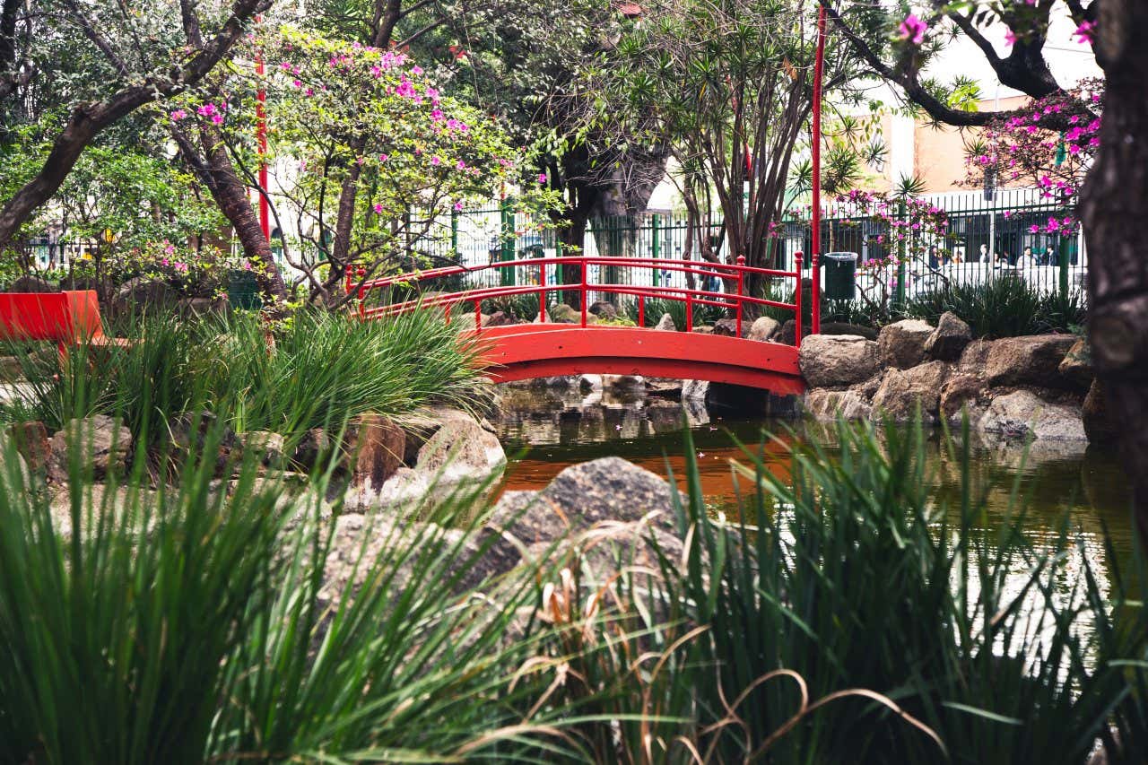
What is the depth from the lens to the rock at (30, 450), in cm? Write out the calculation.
Edges: (33, 420), (33, 471)
Physical span across the line of sight ≈ 26.0 cm
Span in pixels = 471 - 420 = 51 px
Focal length ≈ 1170 px
Distance = focal length * physical span / span in pixels = 1170 * 26.0 / 51 = 596.5 cm
